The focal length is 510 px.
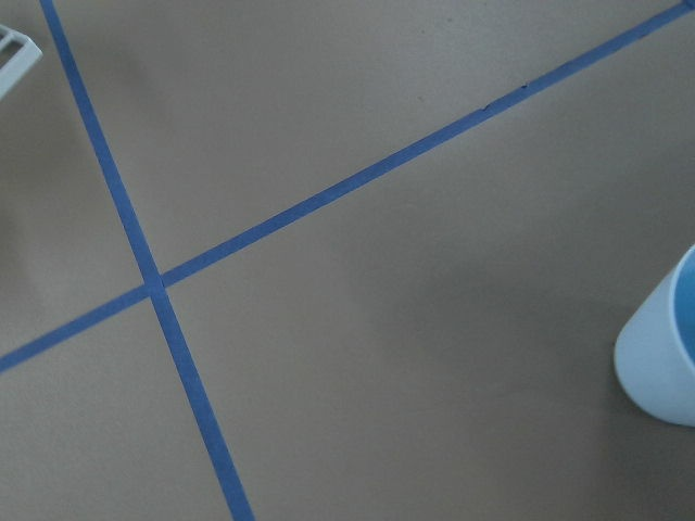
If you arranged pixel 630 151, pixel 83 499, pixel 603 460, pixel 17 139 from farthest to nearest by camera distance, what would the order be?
1. pixel 17 139
2. pixel 630 151
3. pixel 83 499
4. pixel 603 460

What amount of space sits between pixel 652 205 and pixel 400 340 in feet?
0.536

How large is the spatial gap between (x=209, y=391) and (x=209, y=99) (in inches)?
8.00

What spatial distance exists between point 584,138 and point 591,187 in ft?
0.113

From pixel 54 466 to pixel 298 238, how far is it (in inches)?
7.13

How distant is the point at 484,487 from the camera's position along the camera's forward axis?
0.796 ft

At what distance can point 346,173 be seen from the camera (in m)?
0.319

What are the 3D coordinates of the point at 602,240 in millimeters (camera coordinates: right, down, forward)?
(142, -13, 283)

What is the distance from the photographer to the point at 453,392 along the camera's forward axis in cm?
26.1

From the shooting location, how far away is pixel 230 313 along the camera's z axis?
29.2cm

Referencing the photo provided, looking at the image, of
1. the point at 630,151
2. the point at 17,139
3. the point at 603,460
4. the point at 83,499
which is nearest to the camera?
the point at 603,460

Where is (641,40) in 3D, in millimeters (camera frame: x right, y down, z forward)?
(194, -147, 332)

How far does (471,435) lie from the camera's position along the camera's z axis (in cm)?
25.2

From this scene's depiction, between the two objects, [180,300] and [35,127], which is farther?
[35,127]

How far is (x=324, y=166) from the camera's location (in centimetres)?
32.3

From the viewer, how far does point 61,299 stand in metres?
0.308

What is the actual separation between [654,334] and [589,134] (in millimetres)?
157

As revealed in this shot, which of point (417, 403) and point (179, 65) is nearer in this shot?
point (417, 403)

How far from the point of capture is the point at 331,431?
26.1cm

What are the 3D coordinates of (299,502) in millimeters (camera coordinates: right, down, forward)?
(-24, 118, 250)

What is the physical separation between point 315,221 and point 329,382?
0.098 m

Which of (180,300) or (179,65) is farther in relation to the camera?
(179,65)

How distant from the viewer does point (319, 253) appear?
30.0 centimetres
